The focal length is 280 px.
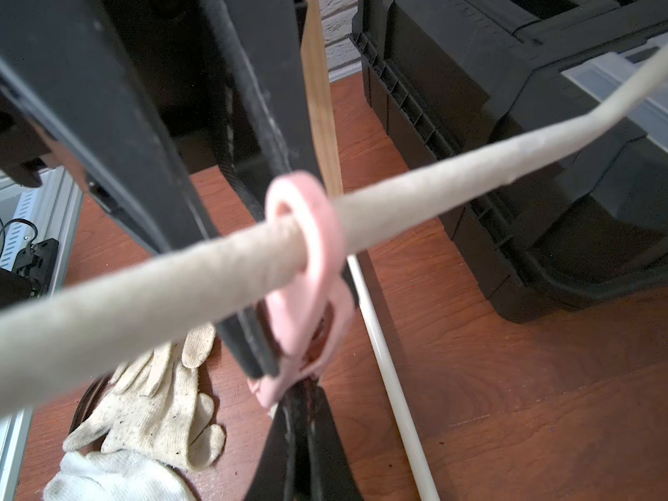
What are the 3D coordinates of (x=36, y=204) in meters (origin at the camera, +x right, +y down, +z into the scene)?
(-0.551, -0.079, 0.463)

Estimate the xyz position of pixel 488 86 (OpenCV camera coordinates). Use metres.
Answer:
(0.107, -0.108, 0.208)

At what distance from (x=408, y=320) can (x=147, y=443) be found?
0.28 m

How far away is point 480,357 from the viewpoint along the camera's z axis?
0.28 meters

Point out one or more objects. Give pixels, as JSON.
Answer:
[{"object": "clip", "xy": [310, 272]}]

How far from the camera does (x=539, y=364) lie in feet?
0.91

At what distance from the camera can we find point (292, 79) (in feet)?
0.21

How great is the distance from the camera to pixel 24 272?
38.8cm

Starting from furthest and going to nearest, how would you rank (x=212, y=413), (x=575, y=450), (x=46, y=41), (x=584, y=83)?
(x=212, y=413), (x=575, y=450), (x=584, y=83), (x=46, y=41)

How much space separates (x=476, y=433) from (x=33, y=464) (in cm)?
46.2

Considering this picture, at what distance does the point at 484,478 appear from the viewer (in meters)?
0.24

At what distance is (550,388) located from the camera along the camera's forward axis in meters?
0.27

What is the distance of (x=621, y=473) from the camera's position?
239mm

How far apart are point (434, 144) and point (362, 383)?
0.23m

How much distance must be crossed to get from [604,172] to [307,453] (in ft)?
0.64

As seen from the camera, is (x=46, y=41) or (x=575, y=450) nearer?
(x=46, y=41)

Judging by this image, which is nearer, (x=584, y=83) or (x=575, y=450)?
(x=584, y=83)

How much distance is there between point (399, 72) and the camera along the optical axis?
318 millimetres
